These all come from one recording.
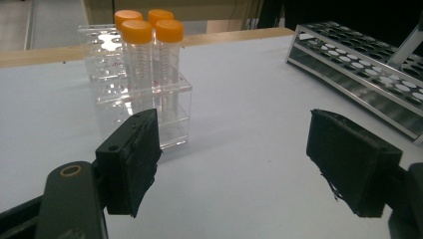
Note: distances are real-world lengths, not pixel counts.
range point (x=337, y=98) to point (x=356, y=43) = 9cm
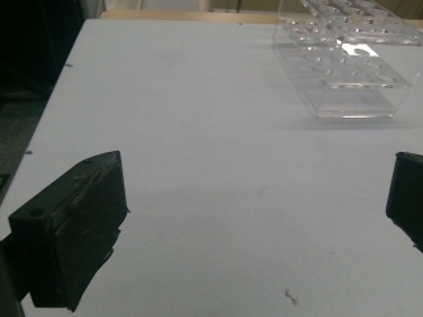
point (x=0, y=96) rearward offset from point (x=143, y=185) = 104cm
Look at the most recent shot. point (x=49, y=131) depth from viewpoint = 22cm
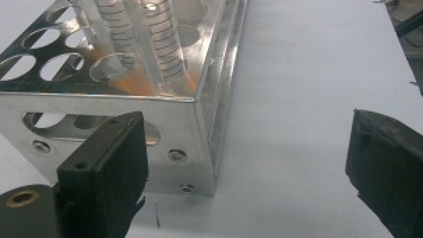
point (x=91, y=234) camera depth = 7cm
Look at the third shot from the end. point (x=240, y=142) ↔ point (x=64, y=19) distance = 263cm
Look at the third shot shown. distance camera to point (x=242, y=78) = 24cm
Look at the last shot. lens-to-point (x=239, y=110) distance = 21cm
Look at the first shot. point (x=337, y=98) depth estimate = 35cm
